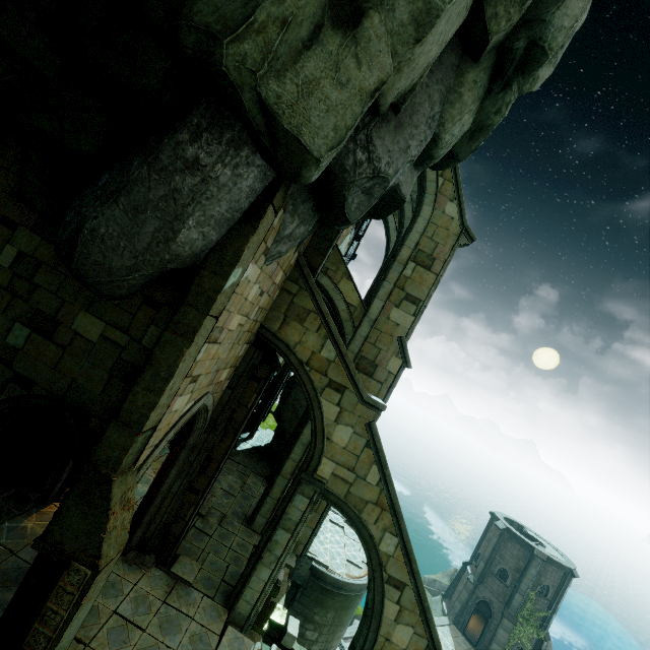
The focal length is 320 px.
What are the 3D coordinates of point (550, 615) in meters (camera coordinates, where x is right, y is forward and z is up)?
(18.76, 26.98, -24.16)

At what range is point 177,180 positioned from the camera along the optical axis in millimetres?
5188

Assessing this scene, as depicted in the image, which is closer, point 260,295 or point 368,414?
point 260,295

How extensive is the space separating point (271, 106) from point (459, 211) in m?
12.0

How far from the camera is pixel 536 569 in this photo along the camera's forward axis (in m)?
27.0

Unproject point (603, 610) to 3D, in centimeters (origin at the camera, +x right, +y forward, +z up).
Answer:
(6241, 7275, -6400)

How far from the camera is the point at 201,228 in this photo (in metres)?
5.64

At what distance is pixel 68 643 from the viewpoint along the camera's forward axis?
613 centimetres

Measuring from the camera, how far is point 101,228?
526cm

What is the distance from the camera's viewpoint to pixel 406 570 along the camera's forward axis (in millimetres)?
9531

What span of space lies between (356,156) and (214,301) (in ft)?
13.0

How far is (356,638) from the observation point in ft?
32.1

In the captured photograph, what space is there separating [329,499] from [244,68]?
10.3 meters

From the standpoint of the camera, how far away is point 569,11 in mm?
7215

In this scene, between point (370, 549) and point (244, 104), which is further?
point (370, 549)

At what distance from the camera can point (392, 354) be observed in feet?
46.3

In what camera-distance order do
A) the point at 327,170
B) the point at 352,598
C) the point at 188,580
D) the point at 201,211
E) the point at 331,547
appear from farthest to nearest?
1. the point at 331,547
2. the point at 352,598
3. the point at 188,580
4. the point at 327,170
5. the point at 201,211

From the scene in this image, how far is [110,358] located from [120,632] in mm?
6890

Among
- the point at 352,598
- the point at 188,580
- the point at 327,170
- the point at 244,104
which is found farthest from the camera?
the point at 352,598

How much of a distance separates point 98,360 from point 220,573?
348 inches

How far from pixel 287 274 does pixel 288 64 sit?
5844 millimetres

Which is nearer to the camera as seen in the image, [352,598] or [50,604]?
[50,604]

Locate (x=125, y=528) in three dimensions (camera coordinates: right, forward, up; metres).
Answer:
(-3.85, 6.27, -3.93)
